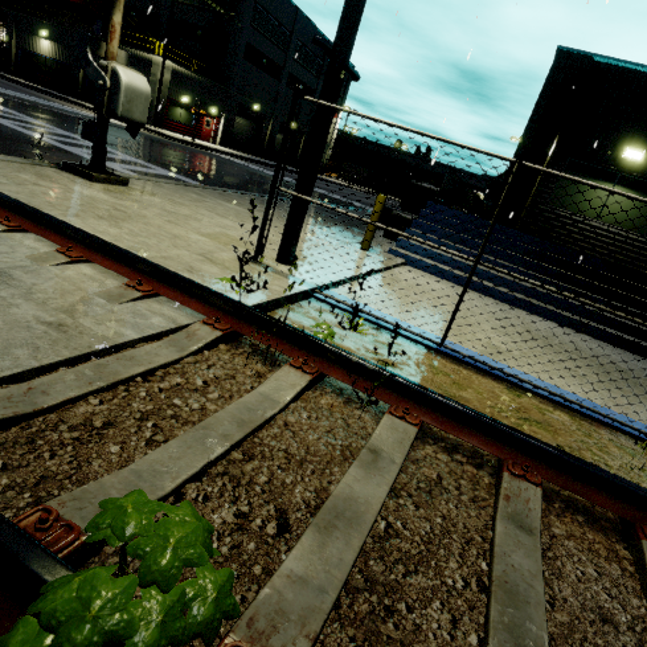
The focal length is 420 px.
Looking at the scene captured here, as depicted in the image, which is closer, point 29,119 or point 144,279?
point 144,279

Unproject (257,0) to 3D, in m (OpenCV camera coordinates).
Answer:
(-5.77, -28.68, 38.34)

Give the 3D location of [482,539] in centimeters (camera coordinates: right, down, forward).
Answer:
(79, 107, 205)

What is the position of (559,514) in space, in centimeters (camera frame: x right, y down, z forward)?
(139, 112, 240)

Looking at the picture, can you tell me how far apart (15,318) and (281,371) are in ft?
5.19

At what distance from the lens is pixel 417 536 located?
1.94 meters

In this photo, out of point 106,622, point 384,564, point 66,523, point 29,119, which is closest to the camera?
point 106,622

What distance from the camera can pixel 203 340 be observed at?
9.75 feet

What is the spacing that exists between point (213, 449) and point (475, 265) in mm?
3413

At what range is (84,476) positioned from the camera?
176 cm

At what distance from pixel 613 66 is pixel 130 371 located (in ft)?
48.7

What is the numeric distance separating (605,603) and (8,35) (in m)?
52.5

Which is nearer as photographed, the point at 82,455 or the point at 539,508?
the point at 82,455

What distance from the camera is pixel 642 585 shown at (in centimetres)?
203

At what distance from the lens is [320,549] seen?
1668 mm

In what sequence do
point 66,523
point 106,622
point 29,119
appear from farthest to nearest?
point 29,119
point 66,523
point 106,622

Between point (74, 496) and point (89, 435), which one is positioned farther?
point (89, 435)

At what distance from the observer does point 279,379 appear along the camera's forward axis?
278 cm

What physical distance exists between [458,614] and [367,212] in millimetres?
20118

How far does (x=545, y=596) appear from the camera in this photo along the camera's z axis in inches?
71.2

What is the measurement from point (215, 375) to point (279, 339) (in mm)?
587

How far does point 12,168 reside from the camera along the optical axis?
6.14 meters

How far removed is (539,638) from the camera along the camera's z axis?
1551 mm
